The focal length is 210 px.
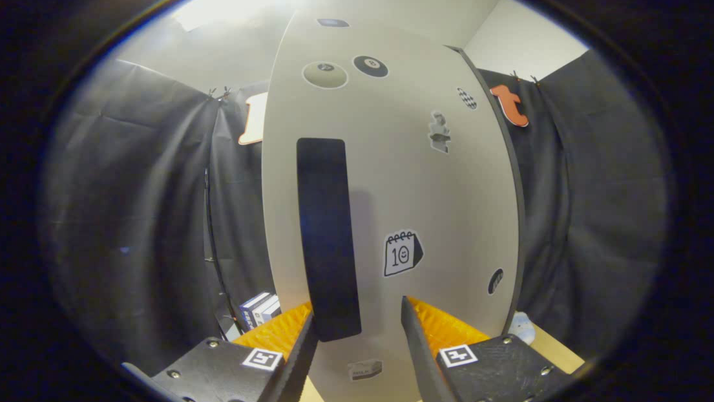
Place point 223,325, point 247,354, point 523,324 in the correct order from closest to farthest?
1. point 247,354
2. point 523,324
3. point 223,325

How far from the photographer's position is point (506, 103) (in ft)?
2.384

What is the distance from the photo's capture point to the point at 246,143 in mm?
811

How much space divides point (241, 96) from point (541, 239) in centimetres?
169.9

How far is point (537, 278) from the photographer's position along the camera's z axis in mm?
708

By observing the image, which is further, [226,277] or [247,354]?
[226,277]

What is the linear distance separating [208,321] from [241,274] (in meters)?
0.321

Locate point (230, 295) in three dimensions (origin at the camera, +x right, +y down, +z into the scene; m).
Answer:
(-0.576, 0.469, 0.735)

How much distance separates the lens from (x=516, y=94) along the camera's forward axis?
2.350ft

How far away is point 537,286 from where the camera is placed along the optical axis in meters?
0.706

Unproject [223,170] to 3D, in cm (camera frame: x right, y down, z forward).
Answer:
(-58.4, -16.7, 78.9)

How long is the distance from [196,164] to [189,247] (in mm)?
402

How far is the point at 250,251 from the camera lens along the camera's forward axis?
0.778 m

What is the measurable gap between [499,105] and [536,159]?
1.107 feet

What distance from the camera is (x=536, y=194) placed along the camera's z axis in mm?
720

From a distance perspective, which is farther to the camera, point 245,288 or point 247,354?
point 245,288

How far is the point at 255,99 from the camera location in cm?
81.7

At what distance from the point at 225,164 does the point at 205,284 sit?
1.969ft

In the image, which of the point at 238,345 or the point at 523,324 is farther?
the point at 523,324

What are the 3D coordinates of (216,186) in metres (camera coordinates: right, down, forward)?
(-0.594, -0.084, 0.758)

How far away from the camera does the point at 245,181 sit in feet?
2.646

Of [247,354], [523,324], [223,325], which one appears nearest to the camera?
[247,354]

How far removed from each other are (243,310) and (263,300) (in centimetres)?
8.9
